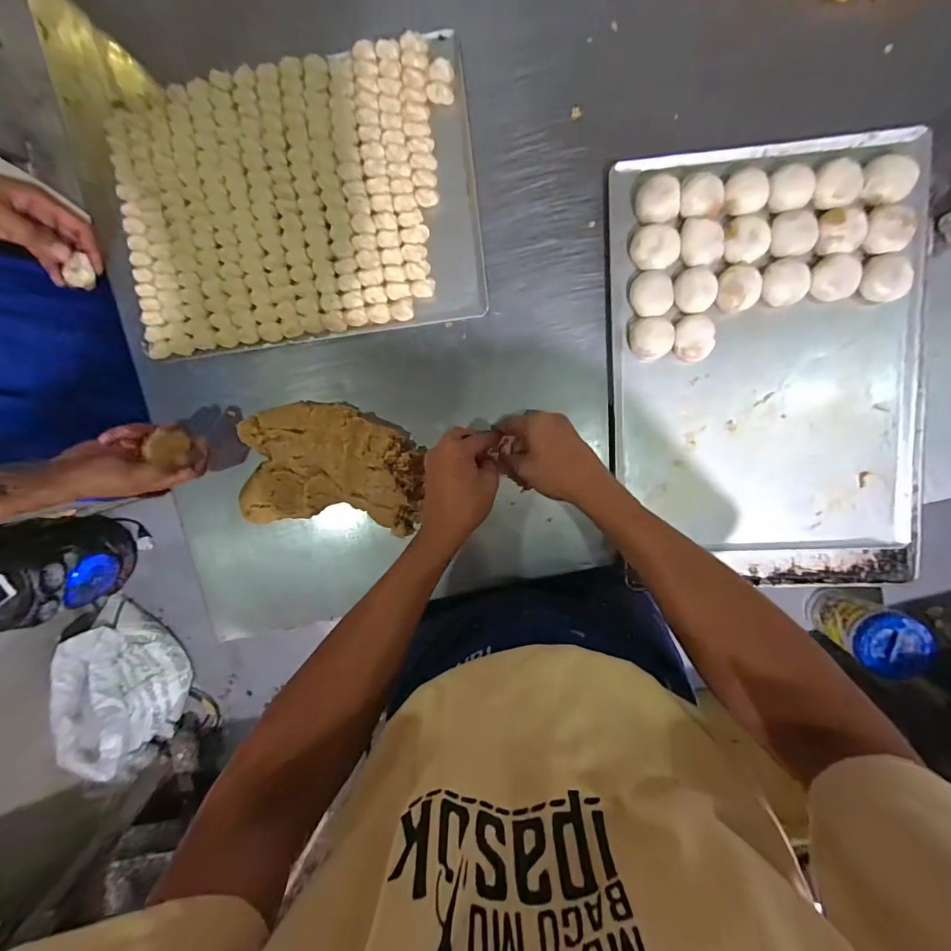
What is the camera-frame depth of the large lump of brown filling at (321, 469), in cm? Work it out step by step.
Edge pixels: (241, 488), (423, 487)
True size across the view ≈ 23.8 cm
Apparent size = sqrt((423 - 241)^2 + (488 - 487)^2) = 182 px
Focal length ≈ 440 px
Depth = focal length * true size / apparent size = 440 * 23.8 / 182 = 57.5 cm
